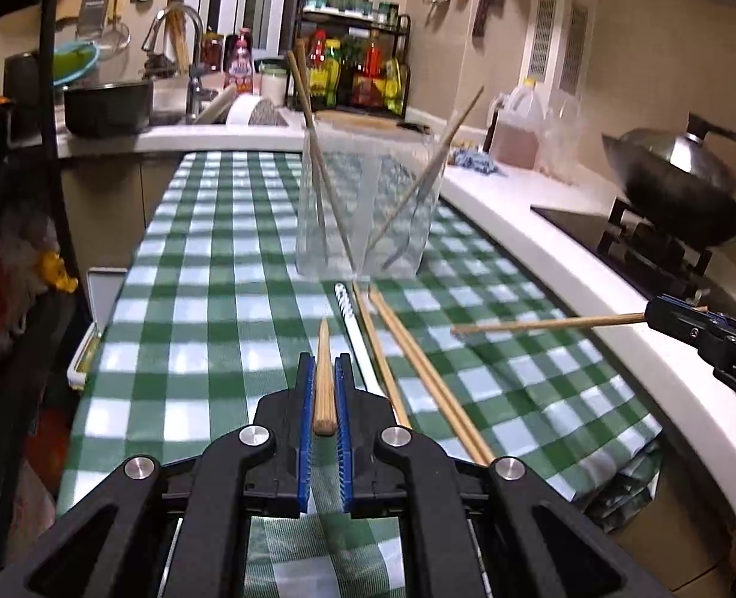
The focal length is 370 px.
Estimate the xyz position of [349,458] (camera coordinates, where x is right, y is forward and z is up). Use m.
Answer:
(-0.003, 0.075, -0.035)

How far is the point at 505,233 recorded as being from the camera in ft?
1.66

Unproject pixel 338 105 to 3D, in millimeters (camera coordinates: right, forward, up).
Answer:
(-88, 1144, 660)

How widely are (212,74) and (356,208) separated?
1.09 meters

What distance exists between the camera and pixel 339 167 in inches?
12.87

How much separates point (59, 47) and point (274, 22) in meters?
0.84

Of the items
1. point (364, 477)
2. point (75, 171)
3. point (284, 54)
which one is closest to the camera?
point (364, 477)

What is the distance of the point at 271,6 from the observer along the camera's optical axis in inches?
40.51

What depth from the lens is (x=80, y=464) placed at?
0.16 metres

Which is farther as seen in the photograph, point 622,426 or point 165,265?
point 165,265

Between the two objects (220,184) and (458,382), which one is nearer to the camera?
(458,382)

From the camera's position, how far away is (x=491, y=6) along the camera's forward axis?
0.77 metres

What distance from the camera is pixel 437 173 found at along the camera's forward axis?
1.203 feet

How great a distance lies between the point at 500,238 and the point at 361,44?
1007mm

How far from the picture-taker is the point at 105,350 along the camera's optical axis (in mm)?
241

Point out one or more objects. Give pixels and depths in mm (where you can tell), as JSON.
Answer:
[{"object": "clear cup", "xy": [368, 205]}, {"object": "bench", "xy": [206, 265], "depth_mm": 368}, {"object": "whole wok", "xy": [680, 181]}, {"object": "chopstick", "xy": [324, 373]}, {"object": "green checked cloth", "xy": [182, 349], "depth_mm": 267}]

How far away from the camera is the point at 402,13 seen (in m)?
1.08

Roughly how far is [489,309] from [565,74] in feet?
2.92
